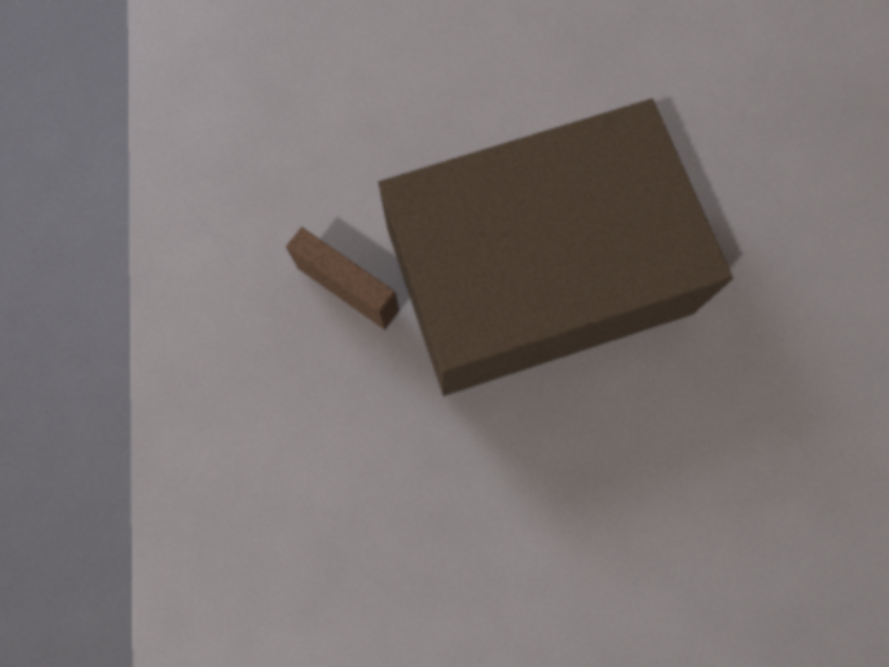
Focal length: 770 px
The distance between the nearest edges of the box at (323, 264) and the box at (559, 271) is 0.7 cm.
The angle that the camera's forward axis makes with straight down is 15 deg.
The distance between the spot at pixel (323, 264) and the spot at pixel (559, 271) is 10.8 cm.
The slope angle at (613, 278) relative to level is 0 deg.
